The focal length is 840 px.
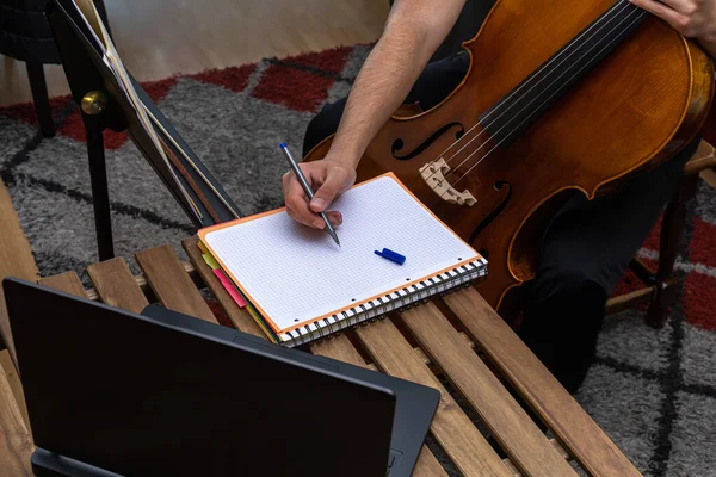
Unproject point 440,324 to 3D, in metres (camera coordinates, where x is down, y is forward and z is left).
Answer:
(0.11, 1.03, -0.10)

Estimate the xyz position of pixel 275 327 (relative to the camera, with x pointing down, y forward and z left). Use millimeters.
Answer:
(104, 979, 97)

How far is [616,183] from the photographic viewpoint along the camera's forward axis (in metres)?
1.31

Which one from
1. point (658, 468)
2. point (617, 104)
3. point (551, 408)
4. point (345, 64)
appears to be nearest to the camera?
point (551, 408)

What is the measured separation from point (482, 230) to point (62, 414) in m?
0.83

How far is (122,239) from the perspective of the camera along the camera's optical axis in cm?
204

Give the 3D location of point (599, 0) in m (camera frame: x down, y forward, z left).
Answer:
(-0.38, 1.34, -0.39)

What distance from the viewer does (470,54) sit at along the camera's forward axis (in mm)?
1481

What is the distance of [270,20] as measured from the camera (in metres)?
2.95

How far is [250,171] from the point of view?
2.26 meters

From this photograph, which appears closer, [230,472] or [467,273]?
[230,472]

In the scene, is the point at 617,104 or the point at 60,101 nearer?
the point at 617,104

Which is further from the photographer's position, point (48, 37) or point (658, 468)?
point (48, 37)

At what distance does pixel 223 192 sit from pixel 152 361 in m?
0.64

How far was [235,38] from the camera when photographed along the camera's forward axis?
2.82m

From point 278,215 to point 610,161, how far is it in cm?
53

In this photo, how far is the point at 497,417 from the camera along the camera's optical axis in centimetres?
92

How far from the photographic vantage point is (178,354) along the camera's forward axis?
0.67m

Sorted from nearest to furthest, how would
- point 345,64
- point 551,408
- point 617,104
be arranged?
point 551,408 → point 617,104 → point 345,64

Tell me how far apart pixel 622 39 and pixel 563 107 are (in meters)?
0.14

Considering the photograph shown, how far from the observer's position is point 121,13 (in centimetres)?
291

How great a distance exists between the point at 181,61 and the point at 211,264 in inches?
69.0

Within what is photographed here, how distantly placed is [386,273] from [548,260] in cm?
45
